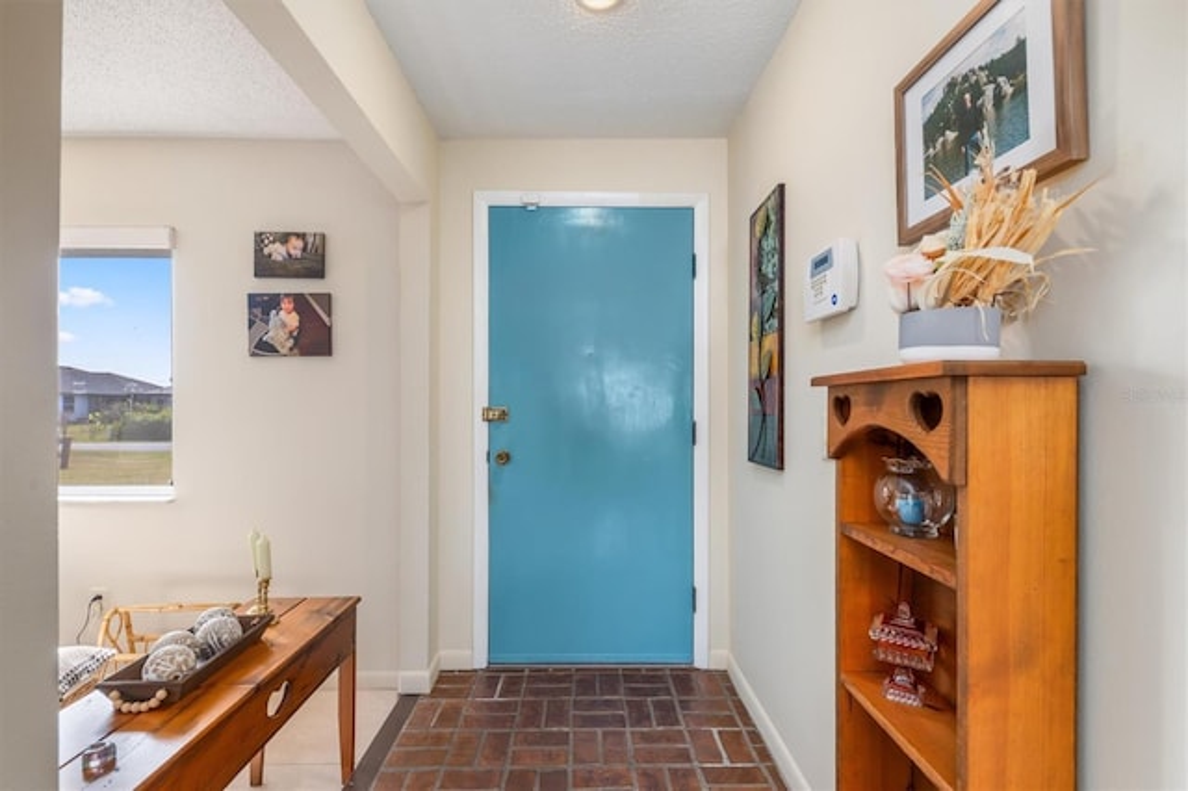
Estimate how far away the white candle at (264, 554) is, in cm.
179.1
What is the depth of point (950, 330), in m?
0.872
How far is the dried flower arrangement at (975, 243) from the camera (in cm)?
86.6
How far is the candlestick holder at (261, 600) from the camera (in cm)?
184.1
